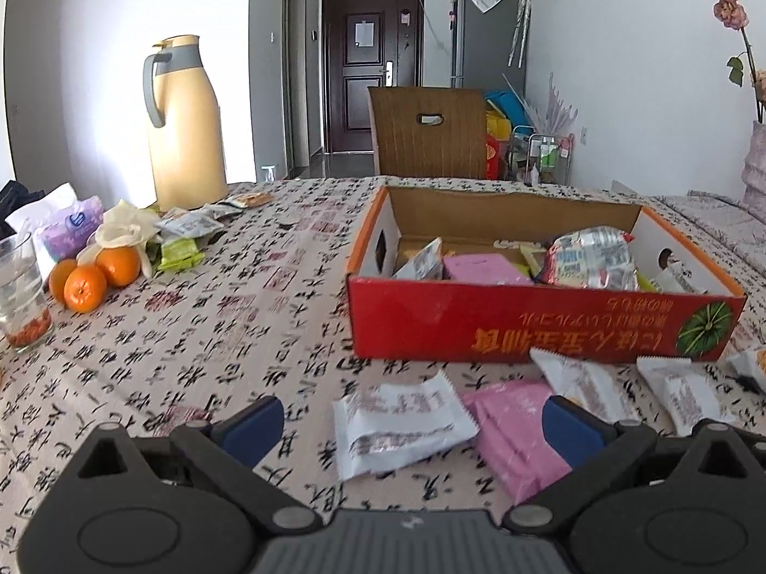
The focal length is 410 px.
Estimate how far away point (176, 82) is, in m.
0.50
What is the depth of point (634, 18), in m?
1.16
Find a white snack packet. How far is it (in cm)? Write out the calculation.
Pixel: (387, 427)
Edges: (337, 442), (462, 405)
Span in the image = √((462 − 337)² + (442 − 405)²) = 130 px
True span ≈ 7.5 cm
Distance = focal length × true span / span in the image = 410 × 7.5 / 130 = 23.7 cm
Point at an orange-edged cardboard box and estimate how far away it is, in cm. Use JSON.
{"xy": [401, 320], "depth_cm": 27.6}
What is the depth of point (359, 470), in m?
0.20
